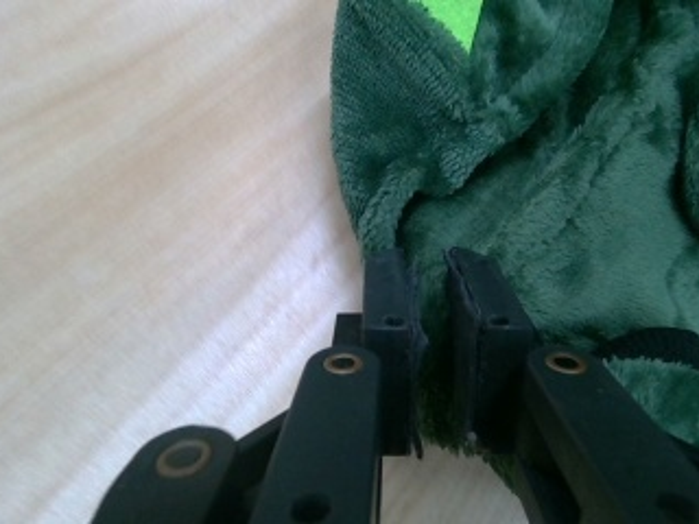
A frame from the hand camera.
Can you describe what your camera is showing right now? My two gripper fingers reach up from the bottom of the view, with part of a soft, dark green fabric item between and beyond them. The fabric lies rumpled on a pale wood-look surface, and a bright green patch shows near the top.
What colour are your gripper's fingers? Black.
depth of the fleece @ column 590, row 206 10.8 centimetres
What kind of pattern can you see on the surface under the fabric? It has a pale wood-grain pattern with soft diagonal streaks.
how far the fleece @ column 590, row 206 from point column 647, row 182 2.2 centimetres
